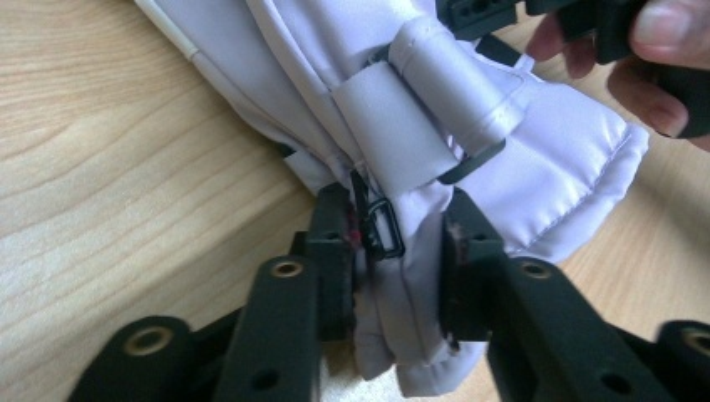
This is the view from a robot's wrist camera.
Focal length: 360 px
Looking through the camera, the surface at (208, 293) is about 9.7 centimetres away.
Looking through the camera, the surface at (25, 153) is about 9.1 centimetres away.
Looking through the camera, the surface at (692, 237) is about 22.6 centimetres away.
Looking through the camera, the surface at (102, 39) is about 11.2 centimetres away.
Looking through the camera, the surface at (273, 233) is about 11.2 centimetres away.
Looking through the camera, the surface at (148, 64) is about 11.5 centimetres away.
